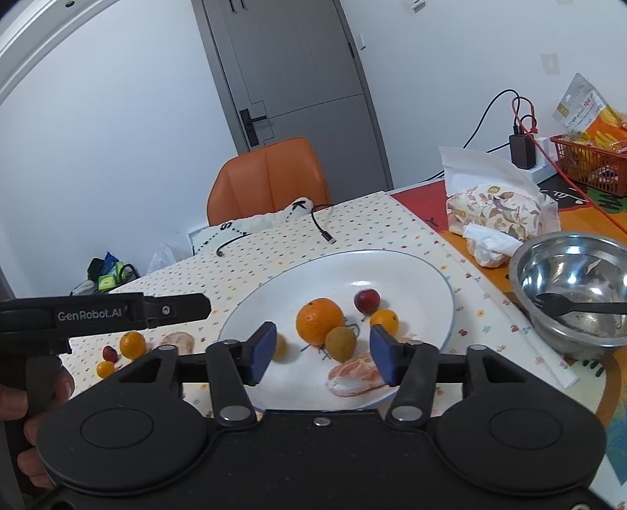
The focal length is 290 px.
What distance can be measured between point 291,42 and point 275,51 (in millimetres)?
119

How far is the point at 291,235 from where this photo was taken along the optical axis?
547mm

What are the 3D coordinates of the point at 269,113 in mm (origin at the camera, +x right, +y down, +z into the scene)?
(-317, -869, 1587)

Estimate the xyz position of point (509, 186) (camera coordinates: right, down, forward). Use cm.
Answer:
(21.9, -8.4, 28.6)

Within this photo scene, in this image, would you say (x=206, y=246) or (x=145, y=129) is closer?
(x=206, y=246)

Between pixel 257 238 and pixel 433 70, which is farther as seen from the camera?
pixel 433 70

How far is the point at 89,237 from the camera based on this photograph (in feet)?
5.357

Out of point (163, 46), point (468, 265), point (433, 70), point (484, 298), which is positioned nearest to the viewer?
point (484, 298)

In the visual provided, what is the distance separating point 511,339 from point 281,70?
180.6 cm

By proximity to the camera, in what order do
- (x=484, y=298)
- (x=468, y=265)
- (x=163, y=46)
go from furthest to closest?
(x=163, y=46), (x=468, y=265), (x=484, y=298)

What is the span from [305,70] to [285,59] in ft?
0.470

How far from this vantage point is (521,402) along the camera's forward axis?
5.2 centimetres

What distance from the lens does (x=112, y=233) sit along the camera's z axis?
1.666m

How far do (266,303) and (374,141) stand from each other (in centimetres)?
170.8

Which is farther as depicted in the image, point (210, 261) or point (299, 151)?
point (299, 151)

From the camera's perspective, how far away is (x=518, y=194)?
27.4cm

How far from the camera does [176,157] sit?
5.209 ft

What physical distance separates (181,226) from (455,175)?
179.9cm

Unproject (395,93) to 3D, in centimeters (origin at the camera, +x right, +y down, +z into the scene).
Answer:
(37.9, -85.4, 130.9)

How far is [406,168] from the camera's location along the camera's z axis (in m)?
1.571

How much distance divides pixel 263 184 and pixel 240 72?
0.986 m

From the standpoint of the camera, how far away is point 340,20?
139.6 centimetres

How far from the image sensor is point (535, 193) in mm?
252
